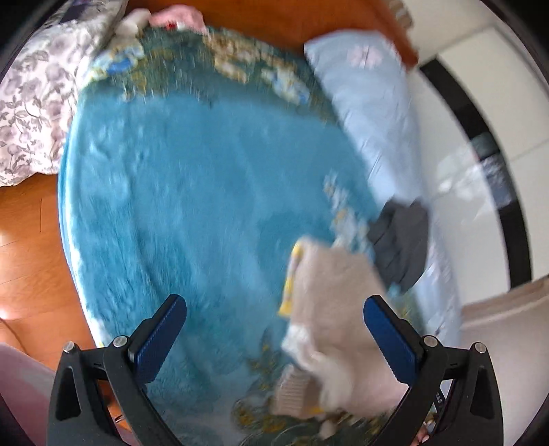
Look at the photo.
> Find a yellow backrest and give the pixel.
No yellow backrest in view
> Please report the distance between the lens and the teal floral blanket at x=192, y=191. Answer in cm. No need to be exact. Leave out the unit.
26
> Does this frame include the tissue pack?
No
> So how far away from us is point x=204, y=100 in this picture (cm)? No need to be exact. Leave out the unit.
32
